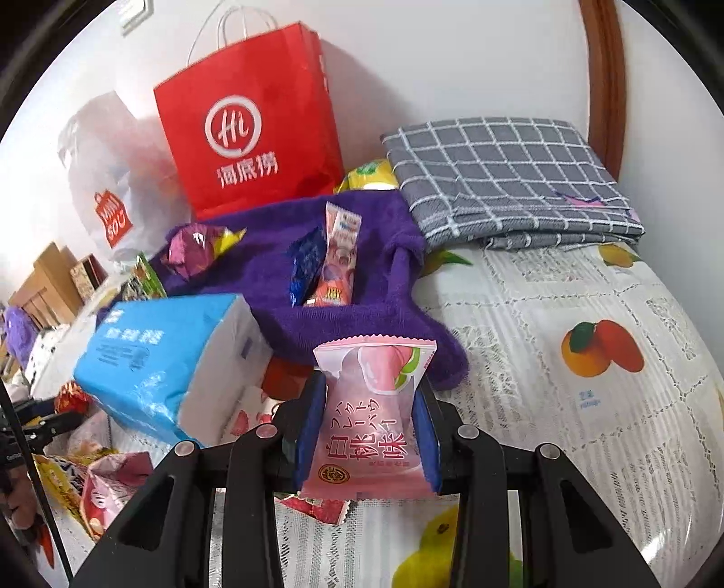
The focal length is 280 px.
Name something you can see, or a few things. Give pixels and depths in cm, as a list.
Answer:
- purple towel [271, 272]: 26.6 cm
- pink peach snack packet [371, 425]: 10.0 cm
- orange stick pack [339, 253]: 21.9 cm
- grey checked cloth [506, 176]: 28.6 cm

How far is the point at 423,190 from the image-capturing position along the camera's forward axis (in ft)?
0.858

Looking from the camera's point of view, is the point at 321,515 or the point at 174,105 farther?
the point at 174,105

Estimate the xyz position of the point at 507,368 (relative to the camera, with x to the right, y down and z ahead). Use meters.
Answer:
(0.085, 0.037, 0.153)

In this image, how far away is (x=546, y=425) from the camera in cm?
11.9

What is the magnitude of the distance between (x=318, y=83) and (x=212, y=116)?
140 millimetres

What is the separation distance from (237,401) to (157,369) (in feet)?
0.165

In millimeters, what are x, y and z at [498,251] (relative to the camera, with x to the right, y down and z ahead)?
(127, -55, 247)

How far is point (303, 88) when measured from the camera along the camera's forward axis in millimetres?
241

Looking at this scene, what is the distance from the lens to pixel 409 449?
9.5 cm

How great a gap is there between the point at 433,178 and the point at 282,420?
0.279m

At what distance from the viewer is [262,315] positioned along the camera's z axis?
16.8cm

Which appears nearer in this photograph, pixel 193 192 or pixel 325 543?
pixel 325 543

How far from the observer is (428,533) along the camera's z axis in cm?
9.3

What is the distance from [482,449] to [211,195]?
0.424 metres

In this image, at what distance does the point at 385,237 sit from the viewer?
258 millimetres

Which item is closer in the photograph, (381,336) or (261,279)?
(381,336)

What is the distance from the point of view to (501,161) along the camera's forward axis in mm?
300
